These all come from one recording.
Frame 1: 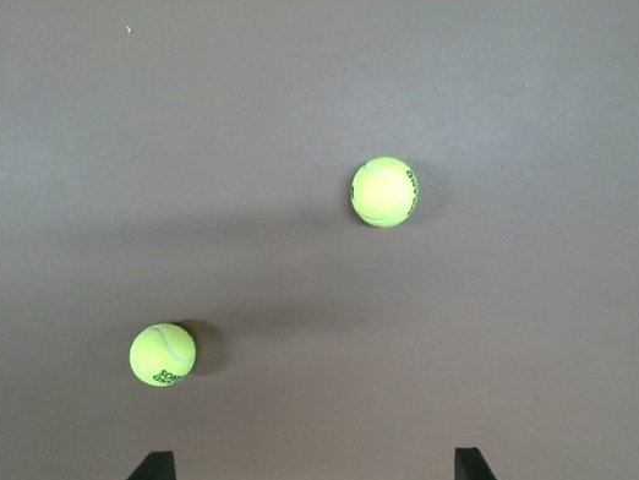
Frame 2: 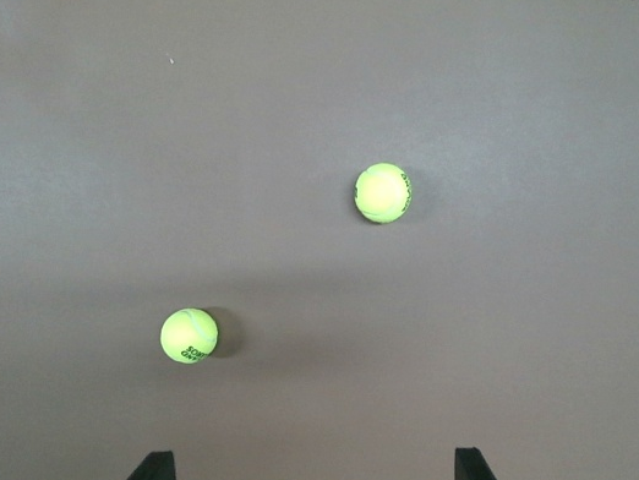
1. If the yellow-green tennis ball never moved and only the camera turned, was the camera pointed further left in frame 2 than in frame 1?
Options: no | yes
no
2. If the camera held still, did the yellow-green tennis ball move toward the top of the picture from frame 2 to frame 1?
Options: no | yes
yes
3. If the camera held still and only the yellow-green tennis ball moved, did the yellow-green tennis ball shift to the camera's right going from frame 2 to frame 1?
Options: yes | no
yes
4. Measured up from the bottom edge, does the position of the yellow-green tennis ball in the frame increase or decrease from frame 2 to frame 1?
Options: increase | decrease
increase
